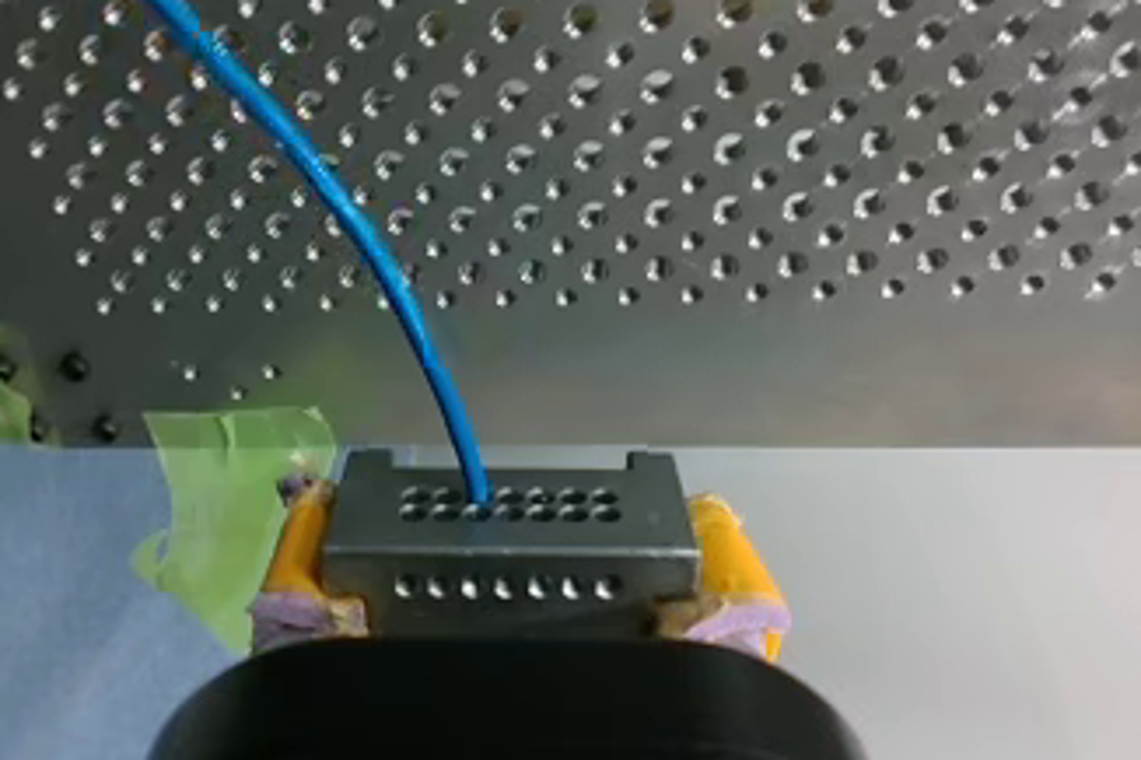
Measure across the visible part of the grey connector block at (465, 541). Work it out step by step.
Actual span ≈ 4.4 cm
Edge pixels: (327, 540), (694, 545)
Span in the image = √((694 - 327)² + (545 - 540)²) = 367 px
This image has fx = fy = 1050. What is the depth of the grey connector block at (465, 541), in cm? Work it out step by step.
Distance = focal length · actual span / span in the image = 1050 · 4.4 / 367 = 12.6 cm
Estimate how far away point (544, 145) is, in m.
0.307
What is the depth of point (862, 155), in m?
0.298
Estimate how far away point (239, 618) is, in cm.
36.6
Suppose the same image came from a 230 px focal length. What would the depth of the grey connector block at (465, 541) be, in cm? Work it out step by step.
Distance = focal length · actual span / span in the image = 230 · 4.4 / 367 = 2.8 cm
